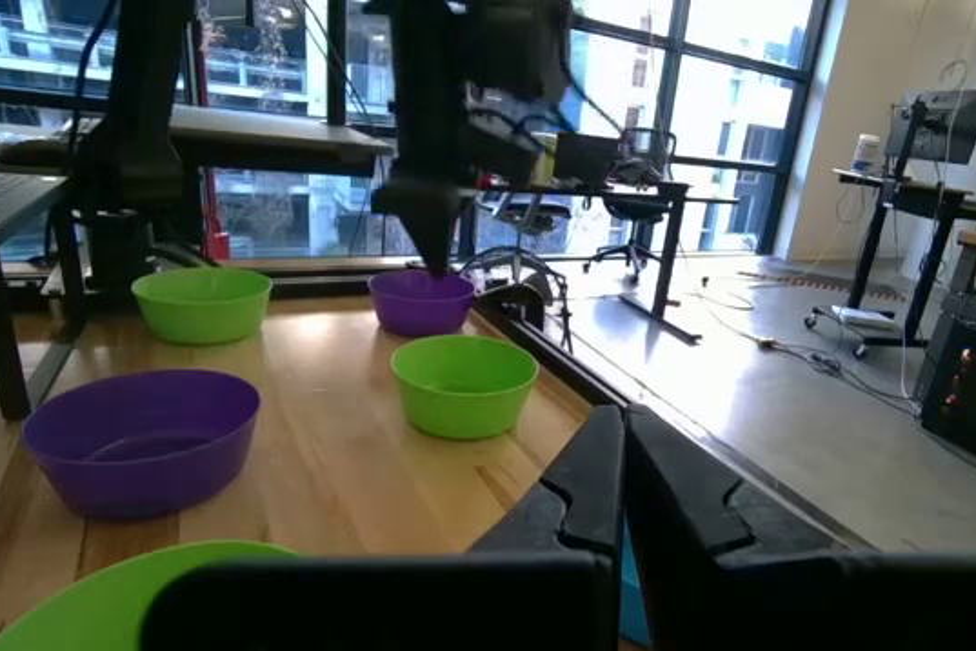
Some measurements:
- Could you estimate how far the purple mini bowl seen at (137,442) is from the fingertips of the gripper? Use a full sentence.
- Distance from the claw tips to the purple mini bowl seen at (137,442) is estimated at 41.1 centimeters.
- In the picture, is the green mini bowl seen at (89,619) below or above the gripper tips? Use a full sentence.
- In the picture, the green mini bowl seen at (89,619) is below the gripper tips.
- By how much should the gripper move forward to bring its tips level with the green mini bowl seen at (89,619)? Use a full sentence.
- In the gripper's forward direction, the gap from the tips to the green mini bowl seen at (89,619) measures 7.7 centimeters.
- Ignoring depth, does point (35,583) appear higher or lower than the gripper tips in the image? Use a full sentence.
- Point (35,583) is lower in the image.
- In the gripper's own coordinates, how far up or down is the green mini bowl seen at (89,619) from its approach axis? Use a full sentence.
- In the end effector's frame, the vertical correction needed to align with the green mini bowl seen at (89,619) is 13.1 centimeters down.
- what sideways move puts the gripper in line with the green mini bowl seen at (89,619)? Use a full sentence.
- The left-right offset of the green mini bowl seen at (89,619) with respect to the end effector is 19.9 centimeters left.
